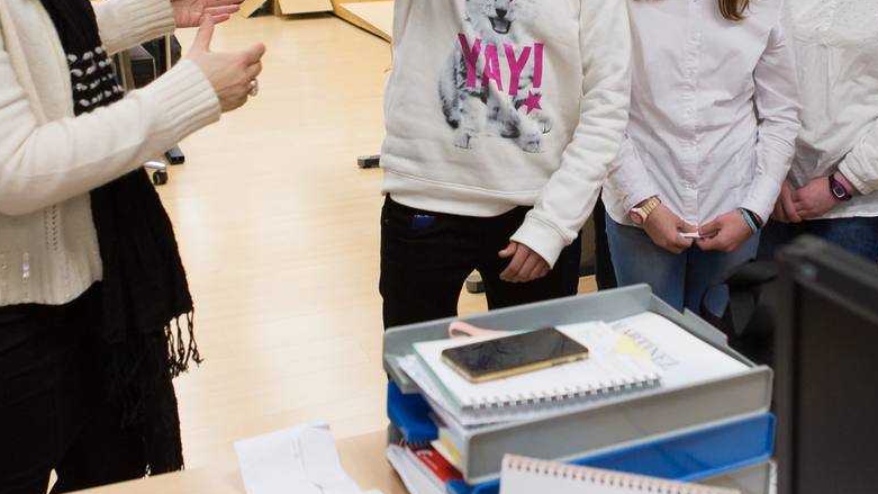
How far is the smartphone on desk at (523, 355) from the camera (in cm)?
118.4
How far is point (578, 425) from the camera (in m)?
1.122
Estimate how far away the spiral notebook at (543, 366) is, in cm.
114.6
